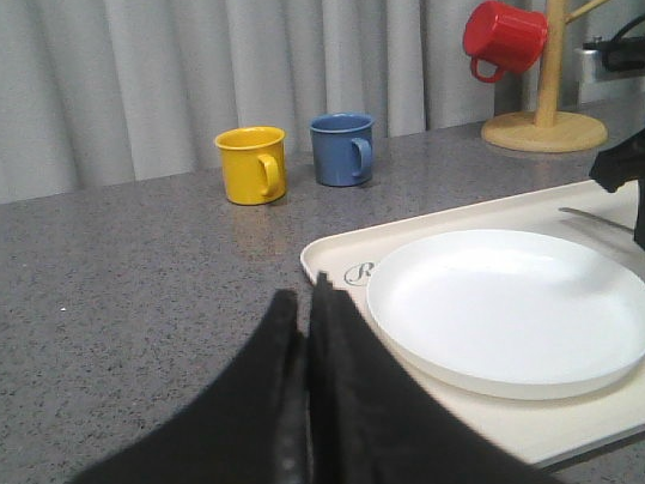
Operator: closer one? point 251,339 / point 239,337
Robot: Point 251,339.
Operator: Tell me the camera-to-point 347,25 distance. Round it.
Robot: 73 cm.
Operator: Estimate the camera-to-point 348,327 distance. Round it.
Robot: 10 cm.
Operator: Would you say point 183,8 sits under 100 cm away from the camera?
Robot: Yes.
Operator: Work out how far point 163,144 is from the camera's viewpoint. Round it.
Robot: 72 cm.
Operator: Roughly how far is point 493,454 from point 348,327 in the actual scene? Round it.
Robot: 4 cm.
